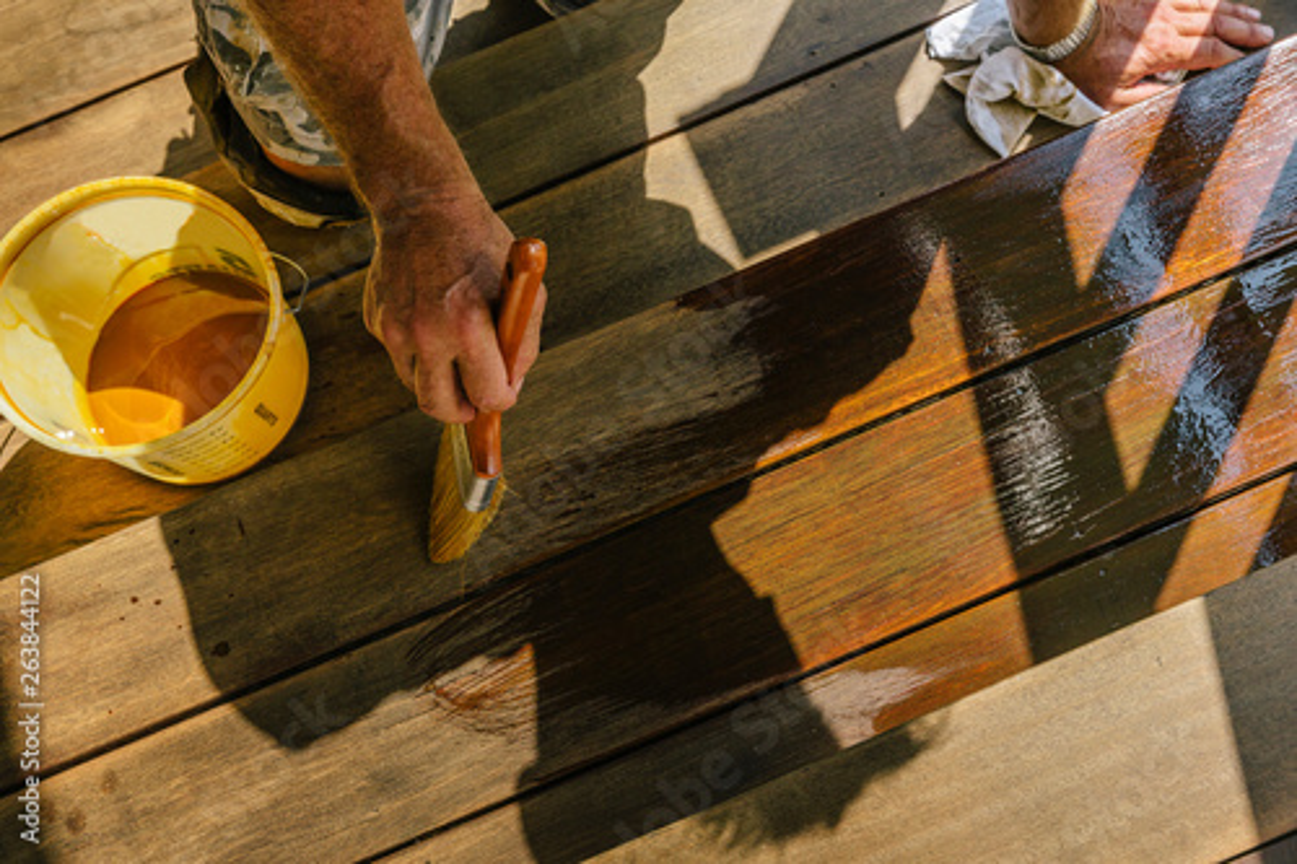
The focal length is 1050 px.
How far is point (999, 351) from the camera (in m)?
0.796
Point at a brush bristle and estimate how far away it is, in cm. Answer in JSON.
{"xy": [455, 512], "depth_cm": 72.7}
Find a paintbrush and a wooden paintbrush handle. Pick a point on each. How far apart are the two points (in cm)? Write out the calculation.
Paintbrush: at (483, 432), depth ≈ 65.3 cm
Wooden paintbrush handle: at (512, 341), depth ≈ 60.1 cm
Gap in the image plane ≈ 5.7 cm
Depth gap = 65.3 − 60.1 = 5.2 cm
Distance = √(gap in the image plane² + depth gap²) = √(5.7² + 5.2²) = 7.7 cm
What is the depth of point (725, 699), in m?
0.761
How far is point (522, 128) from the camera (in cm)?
87.6
